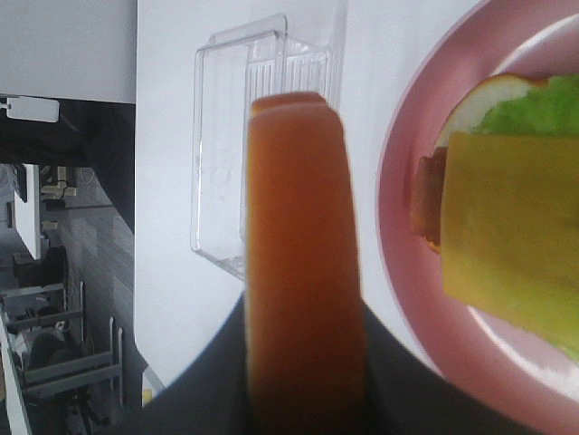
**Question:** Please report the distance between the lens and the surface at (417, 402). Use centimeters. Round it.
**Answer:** Somewhere near 7 centimeters.

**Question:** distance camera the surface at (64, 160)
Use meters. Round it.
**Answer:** 1.25 meters or so.

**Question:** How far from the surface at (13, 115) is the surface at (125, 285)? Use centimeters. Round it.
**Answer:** Close to 199 centimeters.

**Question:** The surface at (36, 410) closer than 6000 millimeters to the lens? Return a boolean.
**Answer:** True

